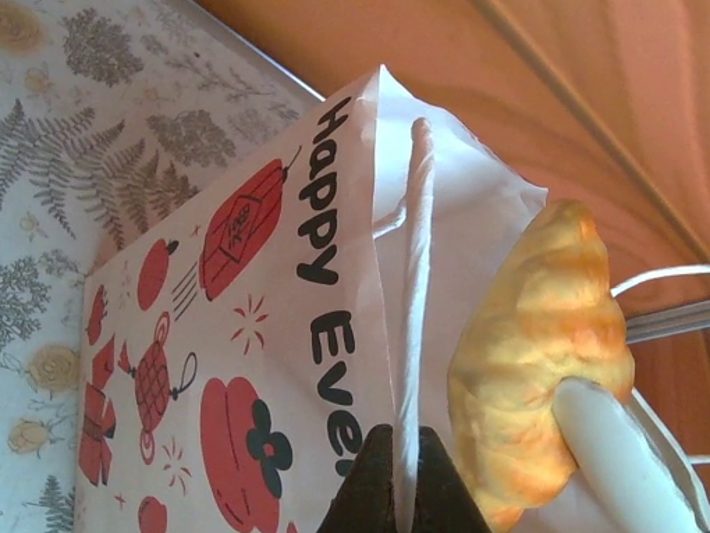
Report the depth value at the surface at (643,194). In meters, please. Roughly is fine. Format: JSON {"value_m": 0.70}
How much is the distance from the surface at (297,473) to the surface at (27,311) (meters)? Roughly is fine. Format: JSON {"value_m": 0.25}
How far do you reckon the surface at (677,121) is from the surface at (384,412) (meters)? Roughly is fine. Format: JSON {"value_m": 0.61}
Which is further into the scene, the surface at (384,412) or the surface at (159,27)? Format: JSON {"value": "surface at (159,27)"}
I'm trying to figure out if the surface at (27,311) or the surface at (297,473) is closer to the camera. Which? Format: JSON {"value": "surface at (297,473)"}
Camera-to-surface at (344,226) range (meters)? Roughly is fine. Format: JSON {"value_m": 0.15}
